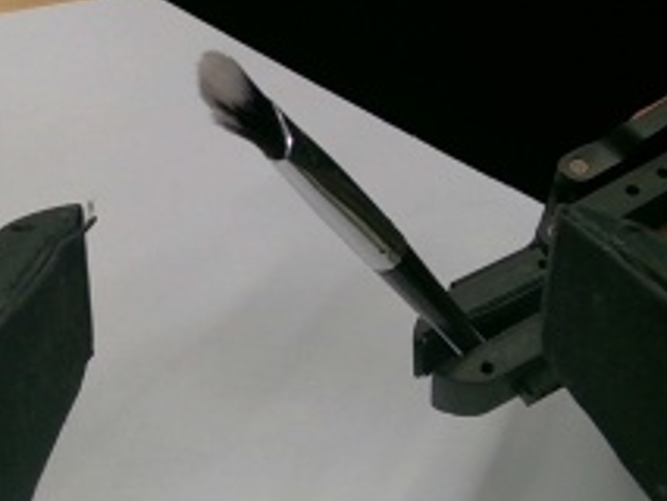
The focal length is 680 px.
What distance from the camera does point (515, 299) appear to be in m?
0.175

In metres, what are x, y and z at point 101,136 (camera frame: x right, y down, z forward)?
(-0.135, -0.066, 0.378)

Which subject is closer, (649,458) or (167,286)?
(649,458)

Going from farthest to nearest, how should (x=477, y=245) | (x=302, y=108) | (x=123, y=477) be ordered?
(x=302, y=108)
(x=477, y=245)
(x=123, y=477)

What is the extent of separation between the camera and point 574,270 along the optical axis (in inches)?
3.89

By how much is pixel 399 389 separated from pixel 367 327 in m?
0.036

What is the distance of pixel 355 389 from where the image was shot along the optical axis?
29.7 cm

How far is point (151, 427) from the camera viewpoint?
0.246 metres

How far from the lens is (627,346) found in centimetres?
8.9

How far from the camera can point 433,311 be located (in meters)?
0.145

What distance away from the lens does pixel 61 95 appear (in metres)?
0.396

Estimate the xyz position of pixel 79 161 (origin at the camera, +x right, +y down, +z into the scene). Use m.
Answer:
(-0.138, -0.048, 0.352)

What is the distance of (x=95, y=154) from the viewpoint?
0.362m

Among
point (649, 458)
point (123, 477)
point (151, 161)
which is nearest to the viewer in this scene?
point (649, 458)

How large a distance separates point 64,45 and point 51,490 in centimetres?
33.4

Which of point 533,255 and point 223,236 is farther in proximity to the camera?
point 223,236

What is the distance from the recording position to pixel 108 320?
27.6cm

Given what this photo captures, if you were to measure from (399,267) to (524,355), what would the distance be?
0.191 ft

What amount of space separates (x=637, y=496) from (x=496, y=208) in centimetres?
20.6

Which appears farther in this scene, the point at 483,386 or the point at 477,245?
the point at 477,245

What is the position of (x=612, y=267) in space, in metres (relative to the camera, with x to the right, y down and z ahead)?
(0.034, 0.002, 0.091)

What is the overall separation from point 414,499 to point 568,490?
2.84 inches

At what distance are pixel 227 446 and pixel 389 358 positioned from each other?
96 millimetres
